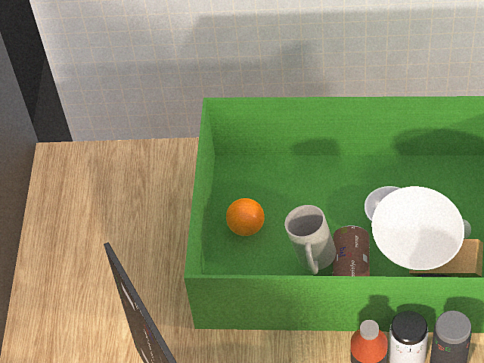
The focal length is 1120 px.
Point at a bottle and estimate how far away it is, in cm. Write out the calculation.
Location: (368, 344)
Edge pixels: (350, 341), (386, 341)
Size in pixels = 386 - 350 = 36 px
Real size: about 5.9 cm
Distance = focal length * real size / size in pixels = 1120 * 5.9 / 36 = 183.6 cm
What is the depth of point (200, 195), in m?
2.028
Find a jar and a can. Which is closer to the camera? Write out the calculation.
Jar: at (451, 338), depth: about 179.3 cm
Can: at (351, 252), depth: about 199.5 cm
Depths: 179.3 < 199.5
Closer: jar
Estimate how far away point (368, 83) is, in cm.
253.8
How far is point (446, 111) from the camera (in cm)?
209.0
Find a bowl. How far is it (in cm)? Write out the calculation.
Location: (417, 228)
Edge pixels: (372, 228), (463, 228)
Size in pixels = 463 - 372 = 91 px
Real size: about 15.6 cm
Distance = focal length * real size / size in pixels = 1120 * 15.6 / 91 = 192.0 cm
